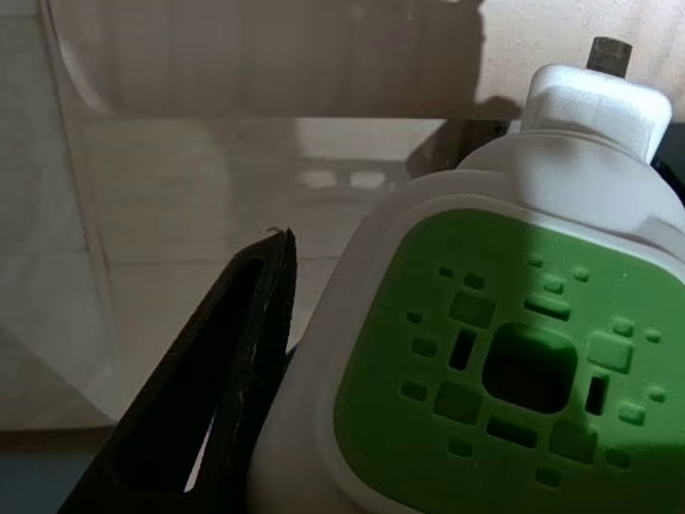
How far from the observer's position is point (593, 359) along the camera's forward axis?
8.4cm

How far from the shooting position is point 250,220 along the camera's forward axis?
3.660 ft

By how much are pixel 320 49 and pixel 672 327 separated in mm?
157

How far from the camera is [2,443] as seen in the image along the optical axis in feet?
4.369

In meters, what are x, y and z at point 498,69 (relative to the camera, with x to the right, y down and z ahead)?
(0.045, -0.053, 0.222)

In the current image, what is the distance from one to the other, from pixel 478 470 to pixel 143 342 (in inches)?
47.19

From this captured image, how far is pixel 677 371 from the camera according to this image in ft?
0.273

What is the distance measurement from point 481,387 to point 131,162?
105.4 cm

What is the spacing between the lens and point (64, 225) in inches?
44.90

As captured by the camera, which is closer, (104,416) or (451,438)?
(451,438)

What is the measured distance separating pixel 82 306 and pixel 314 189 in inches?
15.97

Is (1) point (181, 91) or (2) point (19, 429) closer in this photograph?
(1) point (181, 91)

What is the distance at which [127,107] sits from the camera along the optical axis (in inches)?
9.41

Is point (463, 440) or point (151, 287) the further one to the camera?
point (151, 287)

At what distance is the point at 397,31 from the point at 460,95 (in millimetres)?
26

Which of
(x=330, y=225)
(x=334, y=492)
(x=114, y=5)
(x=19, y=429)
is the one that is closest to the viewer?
(x=334, y=492)

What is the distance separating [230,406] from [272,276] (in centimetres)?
2.6

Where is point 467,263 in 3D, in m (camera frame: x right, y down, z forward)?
(0.015, 0.001, 0.091)

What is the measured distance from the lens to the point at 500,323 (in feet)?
0.285

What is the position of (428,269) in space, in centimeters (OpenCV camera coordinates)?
(1.1, 0.2, 9.1)

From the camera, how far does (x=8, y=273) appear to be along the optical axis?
3.889ft

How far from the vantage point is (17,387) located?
1.289 m

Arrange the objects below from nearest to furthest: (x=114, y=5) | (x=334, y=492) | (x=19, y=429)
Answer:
(x=334, y=492), (x=114, y=5), (x=19, y=429)
